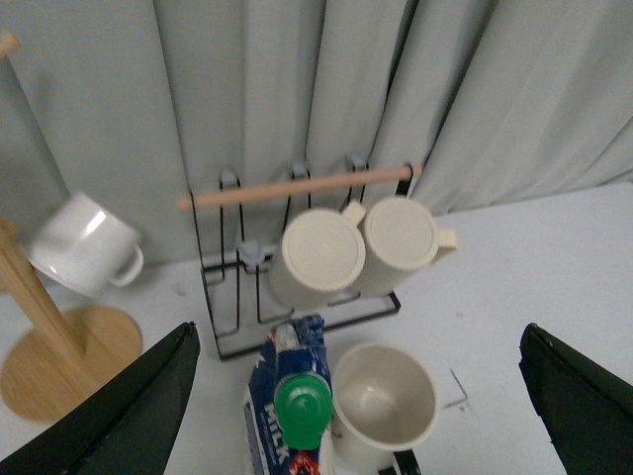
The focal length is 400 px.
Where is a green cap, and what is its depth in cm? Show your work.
Location: (304, 408)
Edges: (303, 374), (303, 449)
Size in pixels = 449 − 374 = 75 px
Physical size ≈ 3.7 cm
Depth = focal length × physical size ÷ size in pixels = 400 × 3.7 ÷ 75 = 19.7 cm
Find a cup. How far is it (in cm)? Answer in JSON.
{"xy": [84, 246], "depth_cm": 32.2}
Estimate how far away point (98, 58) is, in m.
0.284
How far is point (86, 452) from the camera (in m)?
0.060
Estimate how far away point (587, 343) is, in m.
0.505
